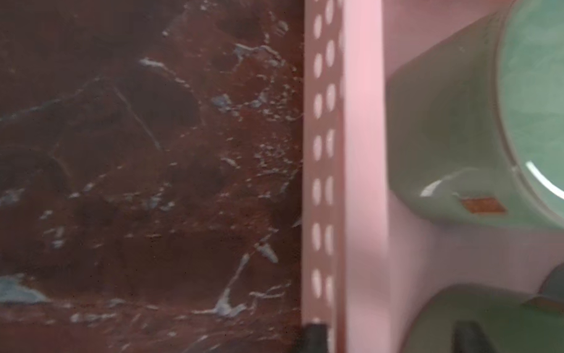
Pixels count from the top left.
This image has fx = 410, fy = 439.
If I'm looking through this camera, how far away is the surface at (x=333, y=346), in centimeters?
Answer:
about 10.5 cm
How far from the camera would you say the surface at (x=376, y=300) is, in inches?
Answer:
about 3.8 in
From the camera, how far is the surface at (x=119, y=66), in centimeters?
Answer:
about 16.4 cm
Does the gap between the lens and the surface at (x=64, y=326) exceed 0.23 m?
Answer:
no
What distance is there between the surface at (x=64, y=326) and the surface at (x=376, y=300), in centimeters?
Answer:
about 10.7 cm
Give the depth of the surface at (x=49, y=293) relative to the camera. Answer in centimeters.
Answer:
about 15.8 cm
